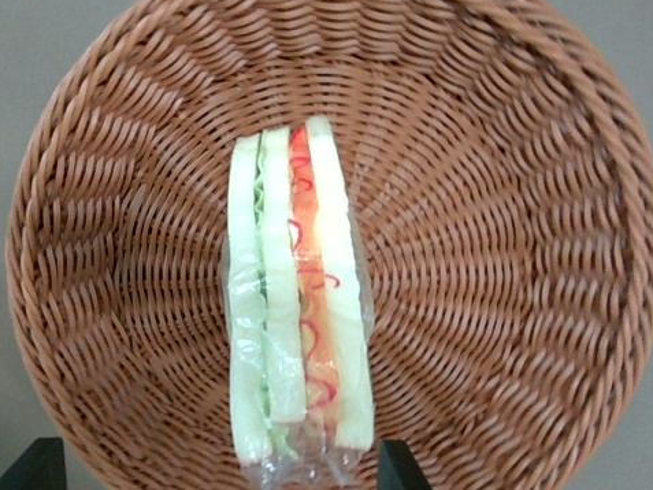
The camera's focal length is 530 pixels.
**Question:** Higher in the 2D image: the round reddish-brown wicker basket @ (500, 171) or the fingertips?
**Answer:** the round reddish-brown wicker basket @ (500, 171)

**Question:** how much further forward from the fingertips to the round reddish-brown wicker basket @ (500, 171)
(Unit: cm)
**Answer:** 11.7 centimeters

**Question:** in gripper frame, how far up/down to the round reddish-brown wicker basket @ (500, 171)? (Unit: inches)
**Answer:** up: 3.4 inches

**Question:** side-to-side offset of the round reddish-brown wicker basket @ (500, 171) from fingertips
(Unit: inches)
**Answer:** right: 5.1 inches

